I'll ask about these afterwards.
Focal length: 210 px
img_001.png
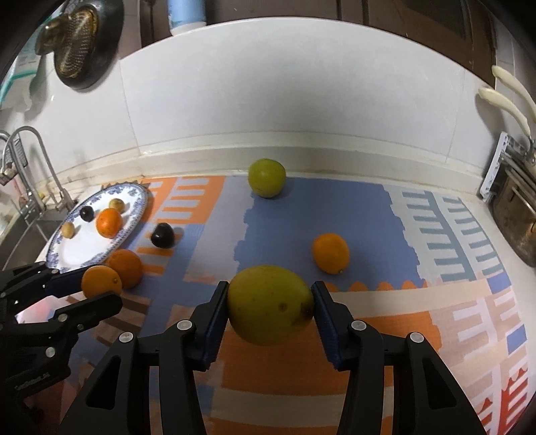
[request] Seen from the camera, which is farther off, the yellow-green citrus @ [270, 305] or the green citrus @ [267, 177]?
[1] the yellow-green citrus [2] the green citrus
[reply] [2] the green citrus
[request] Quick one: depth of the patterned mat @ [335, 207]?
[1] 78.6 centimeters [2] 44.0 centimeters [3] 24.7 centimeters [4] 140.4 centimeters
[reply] [3] 24.7 centimeters
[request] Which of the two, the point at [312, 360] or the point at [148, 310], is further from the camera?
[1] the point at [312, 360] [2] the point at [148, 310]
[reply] [2] the point at [148, 310]
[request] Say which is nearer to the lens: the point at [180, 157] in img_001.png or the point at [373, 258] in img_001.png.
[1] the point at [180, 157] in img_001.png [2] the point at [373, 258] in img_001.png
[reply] [2] the point at [373, 258] in img_001.png
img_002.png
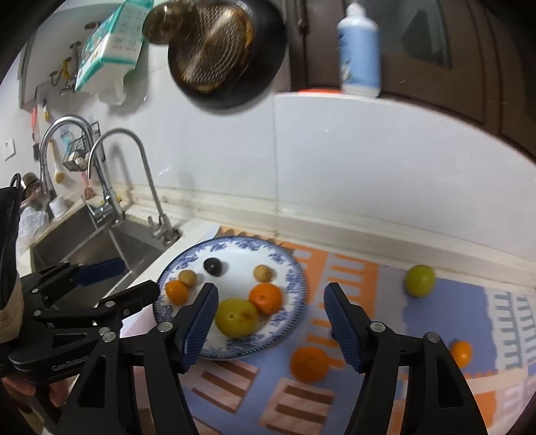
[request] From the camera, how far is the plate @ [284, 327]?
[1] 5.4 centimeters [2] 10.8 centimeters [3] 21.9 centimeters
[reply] [3] 21.9 centimeters
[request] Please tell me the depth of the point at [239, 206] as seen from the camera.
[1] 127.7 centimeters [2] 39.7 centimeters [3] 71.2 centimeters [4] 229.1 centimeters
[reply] [2] 39.7 centimeters
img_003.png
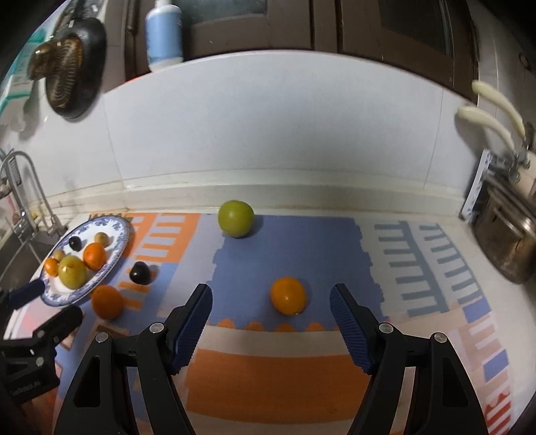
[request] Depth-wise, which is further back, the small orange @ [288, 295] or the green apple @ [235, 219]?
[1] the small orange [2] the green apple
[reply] [2] the green apple
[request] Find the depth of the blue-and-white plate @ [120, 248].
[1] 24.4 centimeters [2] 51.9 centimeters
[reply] [1] 24.4 centimeters
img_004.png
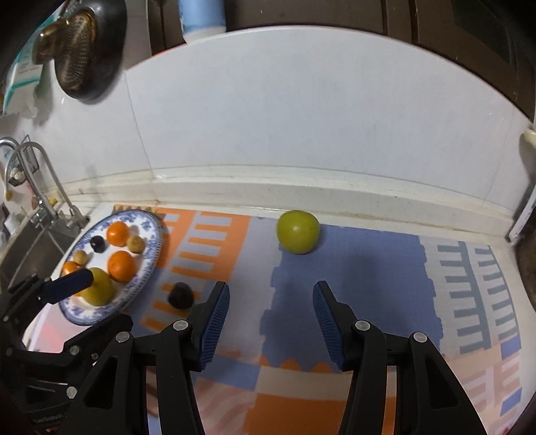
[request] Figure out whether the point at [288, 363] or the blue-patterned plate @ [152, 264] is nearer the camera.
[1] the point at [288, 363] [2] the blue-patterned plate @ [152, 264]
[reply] [1] the point at [288, 363]
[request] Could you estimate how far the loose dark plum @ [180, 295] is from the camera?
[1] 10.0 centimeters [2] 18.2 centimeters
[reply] [2] 18.2 centimeters
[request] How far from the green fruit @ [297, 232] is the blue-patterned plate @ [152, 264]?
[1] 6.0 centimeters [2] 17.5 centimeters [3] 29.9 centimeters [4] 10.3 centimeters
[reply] [2] 17.5 centimeters
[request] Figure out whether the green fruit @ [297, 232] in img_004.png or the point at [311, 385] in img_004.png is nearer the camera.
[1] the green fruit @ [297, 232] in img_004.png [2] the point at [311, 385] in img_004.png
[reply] [2] the point at [311, 385] in img_004.png
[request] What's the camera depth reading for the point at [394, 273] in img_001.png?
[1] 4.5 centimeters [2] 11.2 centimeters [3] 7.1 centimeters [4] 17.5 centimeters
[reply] [4] 17.5 centimeters
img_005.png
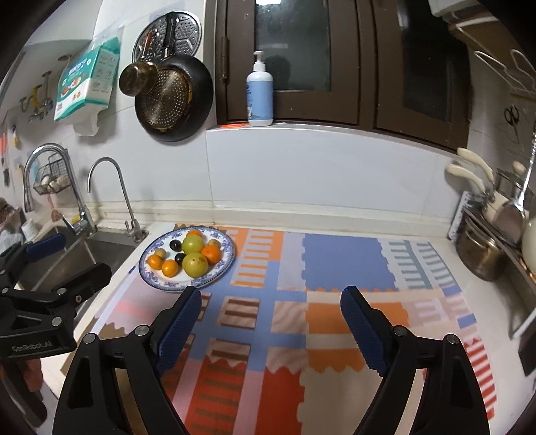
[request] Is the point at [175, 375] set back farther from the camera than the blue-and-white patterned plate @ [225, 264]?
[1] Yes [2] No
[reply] [2] No
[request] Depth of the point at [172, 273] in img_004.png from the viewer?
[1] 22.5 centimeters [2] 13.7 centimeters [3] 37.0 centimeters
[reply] [1] 22.5 centimeters
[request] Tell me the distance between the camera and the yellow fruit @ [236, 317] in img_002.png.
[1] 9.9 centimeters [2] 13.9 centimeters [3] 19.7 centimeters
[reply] [3] 19.7 centimeters
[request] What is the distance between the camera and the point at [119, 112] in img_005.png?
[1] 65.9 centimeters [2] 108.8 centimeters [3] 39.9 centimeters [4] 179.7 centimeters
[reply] [3] 39.9 centimeters
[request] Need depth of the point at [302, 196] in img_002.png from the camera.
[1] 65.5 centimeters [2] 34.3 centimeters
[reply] [2] 34.3 centimeters
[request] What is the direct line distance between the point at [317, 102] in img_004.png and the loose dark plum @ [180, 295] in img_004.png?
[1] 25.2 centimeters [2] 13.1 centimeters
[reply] [1] 25.2 centimeters
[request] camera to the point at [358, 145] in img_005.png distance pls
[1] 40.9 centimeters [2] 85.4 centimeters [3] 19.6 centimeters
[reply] [1] 40.9 centimeters
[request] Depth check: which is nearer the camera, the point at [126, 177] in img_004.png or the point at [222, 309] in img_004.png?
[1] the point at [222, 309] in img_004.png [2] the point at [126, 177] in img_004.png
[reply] [1] the point at [222, 309] in img_004.png
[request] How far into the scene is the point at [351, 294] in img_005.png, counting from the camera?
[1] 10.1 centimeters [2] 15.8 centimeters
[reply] [1] 10.1 centimeters
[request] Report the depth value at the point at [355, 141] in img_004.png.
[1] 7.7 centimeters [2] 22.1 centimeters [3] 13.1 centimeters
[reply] [2] 22.1 centimeters
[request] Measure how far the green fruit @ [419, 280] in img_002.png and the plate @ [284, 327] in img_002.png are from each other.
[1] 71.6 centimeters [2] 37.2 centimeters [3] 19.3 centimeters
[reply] [3] 19.3 centimeters
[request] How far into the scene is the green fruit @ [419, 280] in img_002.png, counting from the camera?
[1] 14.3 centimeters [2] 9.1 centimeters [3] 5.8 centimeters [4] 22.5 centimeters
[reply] [4] 22.5 centimeters
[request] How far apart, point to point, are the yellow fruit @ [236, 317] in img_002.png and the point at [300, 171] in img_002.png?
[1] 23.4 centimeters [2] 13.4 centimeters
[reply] [1] 23.4 centimeters
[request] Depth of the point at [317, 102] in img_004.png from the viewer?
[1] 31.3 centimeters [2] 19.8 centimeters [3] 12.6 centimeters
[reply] [2] 19.8 centimeters
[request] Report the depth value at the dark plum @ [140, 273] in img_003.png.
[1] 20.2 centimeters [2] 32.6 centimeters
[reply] [1] 20.2 centimeters
